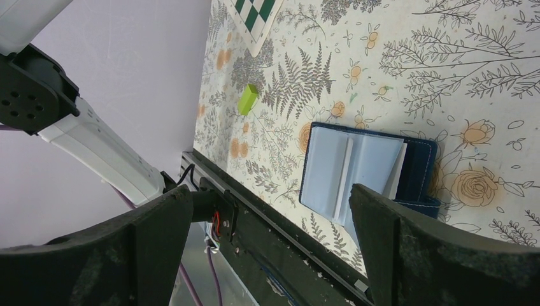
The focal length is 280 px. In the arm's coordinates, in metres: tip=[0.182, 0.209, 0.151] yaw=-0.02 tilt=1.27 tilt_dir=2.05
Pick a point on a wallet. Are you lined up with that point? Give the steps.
Wallet: at (383, 160)
Going straight down, the gripper lands at: (404, 189)
Gap right in the image: about -0.015 m
Gap up in the image: about 0.024 m
Image right, in the arm's axes = (cos(yaw), sin(yaw)) = (cos(-0.02), sin(-0.02)) = (1.000, -0.020)
Image up, in the arm's axes = (-sin(yaw), cos(yaw)) = (0.020, 1.000)
Move = gap right * image right + gap up * image up = -0.015 * (1.000, -0.020) + 0.024 * (0.020, 1.000) = (-0.015, 0.024) m
Goal = tip + move = (0.182, 0.209) + (-0.015, 0.024) = (0.167, 0.233) m
Length of the move = sqrt((-0.015)^2 + 0.024^2) = 0.028 m
Lined up (within 0.02 m)? 0.028 >= 0.02, so no
